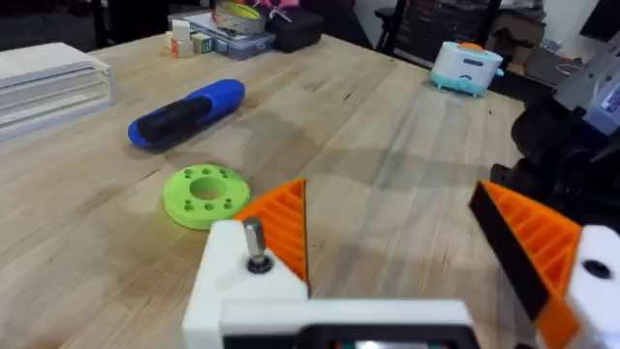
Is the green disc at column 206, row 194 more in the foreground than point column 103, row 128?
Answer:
yep
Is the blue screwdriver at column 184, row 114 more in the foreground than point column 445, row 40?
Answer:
yep
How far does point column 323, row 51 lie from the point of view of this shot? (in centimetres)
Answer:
86 cm from the camera.
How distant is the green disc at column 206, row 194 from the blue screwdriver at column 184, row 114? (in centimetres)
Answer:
It's about 12 cm.
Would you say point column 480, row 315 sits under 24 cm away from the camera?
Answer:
nope
